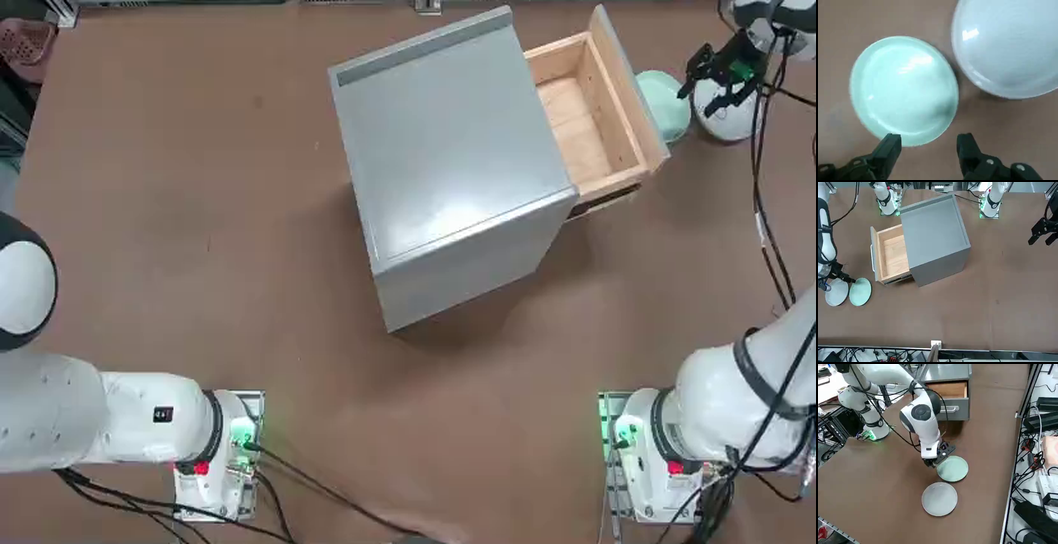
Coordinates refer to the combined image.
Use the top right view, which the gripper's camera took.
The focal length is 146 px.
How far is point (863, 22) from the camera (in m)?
0.24
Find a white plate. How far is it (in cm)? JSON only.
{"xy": [1009, 45], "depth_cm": 21.1}
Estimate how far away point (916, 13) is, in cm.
22.4
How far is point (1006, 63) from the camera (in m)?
0.22
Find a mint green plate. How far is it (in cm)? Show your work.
Pixel: (904, 90)
Opposite edges: (851, 72), (957, 108)
Apparent span = sqrt((957 - 851)**2 + (108 - 72)**2) = 112 px
Real span ~ 18.6 cm
Depth = focal length * real span / apparent span = 146 * 18.6 / 112 = 24.2 cm
